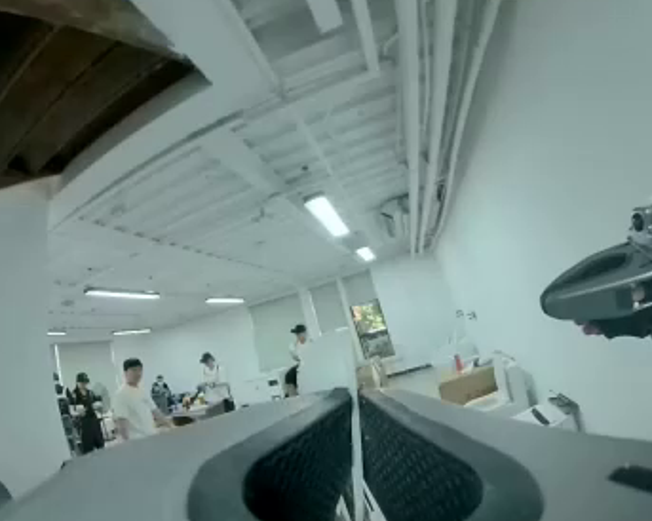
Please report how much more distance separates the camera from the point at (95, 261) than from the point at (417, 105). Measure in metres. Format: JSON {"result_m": 1.60}
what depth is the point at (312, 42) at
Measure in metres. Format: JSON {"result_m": 1.10}
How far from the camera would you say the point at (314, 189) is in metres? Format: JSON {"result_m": 2.50}
